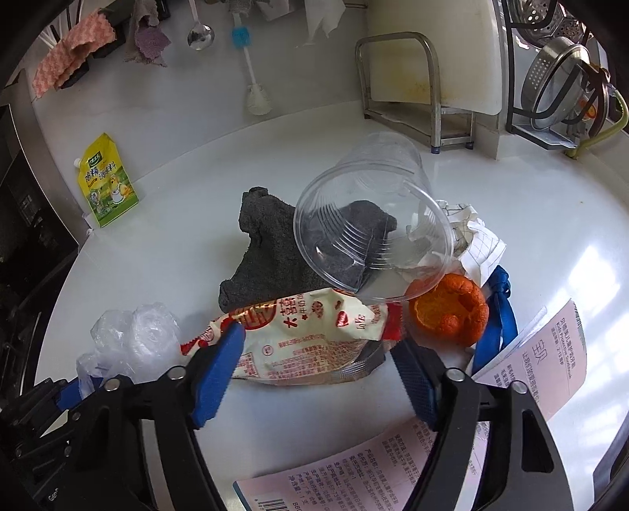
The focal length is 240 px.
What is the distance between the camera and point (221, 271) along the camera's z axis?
19.1 centimetres

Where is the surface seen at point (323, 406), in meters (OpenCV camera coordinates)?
(0.004, 0.070, 0.110)

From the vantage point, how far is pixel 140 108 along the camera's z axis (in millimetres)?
278

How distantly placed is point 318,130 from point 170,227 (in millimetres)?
308

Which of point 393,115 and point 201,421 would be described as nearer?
point 201,421

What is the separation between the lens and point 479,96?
15.7cm

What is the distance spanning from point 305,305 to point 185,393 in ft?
0.198

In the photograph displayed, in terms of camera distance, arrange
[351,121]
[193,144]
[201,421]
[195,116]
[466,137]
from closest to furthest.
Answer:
[201,421]
[466,137]
[195,116]
[193,144]
[351,121]

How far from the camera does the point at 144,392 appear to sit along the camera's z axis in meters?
0.061

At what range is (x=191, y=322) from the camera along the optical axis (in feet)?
0.526

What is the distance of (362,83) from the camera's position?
1.138ft

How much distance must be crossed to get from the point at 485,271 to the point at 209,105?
1.509 feet

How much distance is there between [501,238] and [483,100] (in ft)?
0.485

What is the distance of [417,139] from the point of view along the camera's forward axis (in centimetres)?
29.2

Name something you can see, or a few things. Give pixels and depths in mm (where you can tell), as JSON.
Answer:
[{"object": "bottle brush", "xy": [258, 100], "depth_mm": 341}, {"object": "dark grey cloth", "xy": [271, 244], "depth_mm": 149}, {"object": "clear plastic cup", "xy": [374, 224]}, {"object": "orange peel", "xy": [451, 310], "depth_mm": 107}, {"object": "ladle", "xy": [200, 33]}, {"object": "blue strap", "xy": [499, 314], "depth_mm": 108}]

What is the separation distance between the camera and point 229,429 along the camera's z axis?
0.106 metres

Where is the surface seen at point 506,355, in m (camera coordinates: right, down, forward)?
(0.083, 0.038, 0.076)

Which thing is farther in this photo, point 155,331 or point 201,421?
point 155,331
